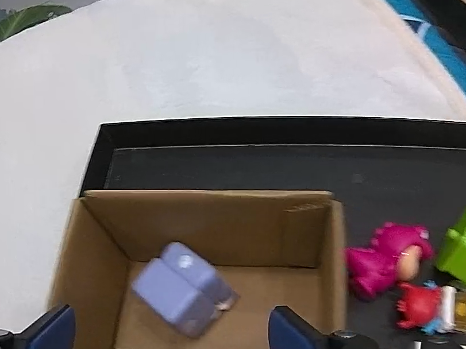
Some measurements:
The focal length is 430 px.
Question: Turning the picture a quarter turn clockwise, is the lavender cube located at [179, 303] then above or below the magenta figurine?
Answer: above

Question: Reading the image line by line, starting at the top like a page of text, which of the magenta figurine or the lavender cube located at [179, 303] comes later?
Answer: the lavender cube

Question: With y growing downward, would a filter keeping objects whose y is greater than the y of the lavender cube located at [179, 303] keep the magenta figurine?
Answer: no

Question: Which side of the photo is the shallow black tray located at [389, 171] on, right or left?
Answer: right

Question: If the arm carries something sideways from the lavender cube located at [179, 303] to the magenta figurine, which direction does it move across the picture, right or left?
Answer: right

